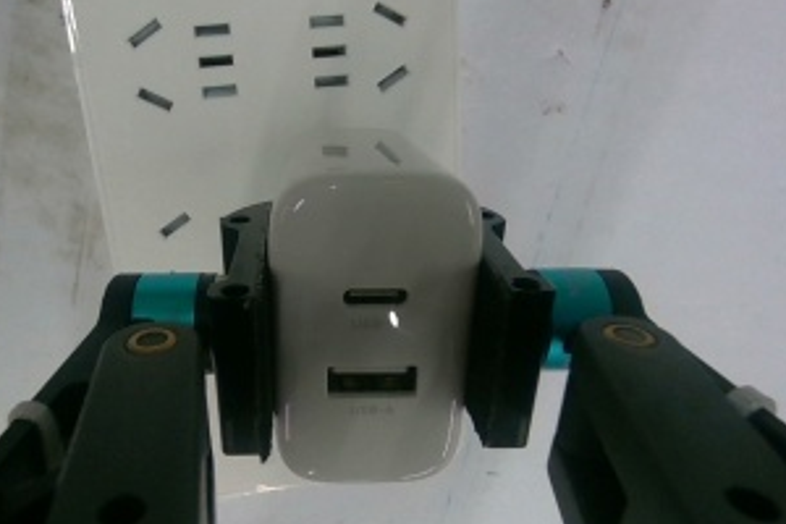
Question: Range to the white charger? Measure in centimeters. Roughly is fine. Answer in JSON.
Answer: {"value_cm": 8}

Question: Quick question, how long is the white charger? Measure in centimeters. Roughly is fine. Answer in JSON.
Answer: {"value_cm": 4}

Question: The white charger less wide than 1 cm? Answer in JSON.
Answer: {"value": false}

